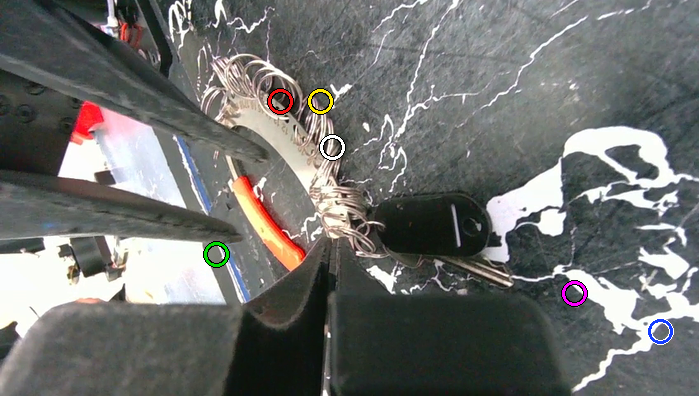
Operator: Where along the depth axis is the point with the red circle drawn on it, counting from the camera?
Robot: It's 17.6 centimetres away.
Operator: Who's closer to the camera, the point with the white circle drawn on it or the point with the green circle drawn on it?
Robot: The point with the white circle drawn on it, by the look of it.
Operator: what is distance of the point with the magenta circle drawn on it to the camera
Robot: Estimated at 9.9 centimetres.
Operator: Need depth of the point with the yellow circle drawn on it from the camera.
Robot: Estimated at 15.7 centimetres.
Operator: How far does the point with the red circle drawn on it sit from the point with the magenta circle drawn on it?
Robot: roughly 14.5 centimetres
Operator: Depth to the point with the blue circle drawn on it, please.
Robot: Depth: 8.7 centimetres.
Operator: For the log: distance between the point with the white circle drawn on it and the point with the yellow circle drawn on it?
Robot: I'd say 2.1 centimetres.
